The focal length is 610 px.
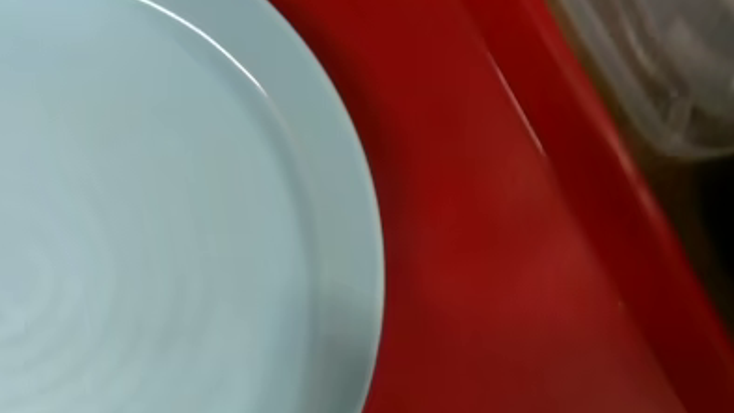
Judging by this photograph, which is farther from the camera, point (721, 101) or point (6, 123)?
point (721, 101)

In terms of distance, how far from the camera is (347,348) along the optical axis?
153 millimetres

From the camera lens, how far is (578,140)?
0.562 ft

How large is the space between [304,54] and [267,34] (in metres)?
0.012

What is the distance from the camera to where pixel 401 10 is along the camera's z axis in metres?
0.179

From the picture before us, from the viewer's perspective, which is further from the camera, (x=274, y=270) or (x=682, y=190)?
(x=682, y=190)

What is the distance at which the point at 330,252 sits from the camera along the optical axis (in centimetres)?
15.9

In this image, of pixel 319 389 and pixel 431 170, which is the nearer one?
pixel 319 389

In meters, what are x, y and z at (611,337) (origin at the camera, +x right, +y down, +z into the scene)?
(0.071, 0.038, 0.170)

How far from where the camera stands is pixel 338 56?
17.3 centimetres

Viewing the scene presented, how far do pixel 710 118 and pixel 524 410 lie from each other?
10.6 cm

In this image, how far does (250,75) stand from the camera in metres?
0.165

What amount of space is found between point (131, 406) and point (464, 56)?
0.429 feet

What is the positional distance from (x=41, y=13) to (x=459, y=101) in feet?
0.370

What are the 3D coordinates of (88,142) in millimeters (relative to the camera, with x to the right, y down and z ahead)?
(-70, -16, 156)

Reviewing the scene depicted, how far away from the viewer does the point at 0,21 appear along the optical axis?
158 mm

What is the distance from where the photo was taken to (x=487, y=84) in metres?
0.179

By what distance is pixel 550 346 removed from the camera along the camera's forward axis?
16.6 centimetres

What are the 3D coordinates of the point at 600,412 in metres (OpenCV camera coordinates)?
(0.066, 0.058, 0.165)

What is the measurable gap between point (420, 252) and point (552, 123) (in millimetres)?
54

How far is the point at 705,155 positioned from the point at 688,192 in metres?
0.014
